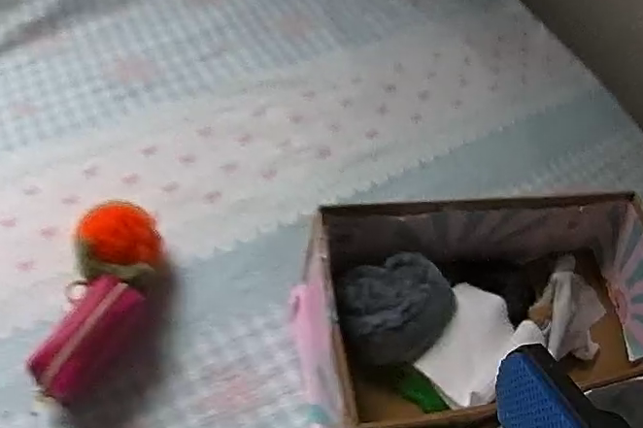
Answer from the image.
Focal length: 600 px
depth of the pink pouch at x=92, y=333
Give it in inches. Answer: 16.3 in.
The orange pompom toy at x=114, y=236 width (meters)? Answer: 0.070 m.
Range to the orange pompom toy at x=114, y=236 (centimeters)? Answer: 46.3 cm.
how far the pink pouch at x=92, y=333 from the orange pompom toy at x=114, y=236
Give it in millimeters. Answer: 84 mm.
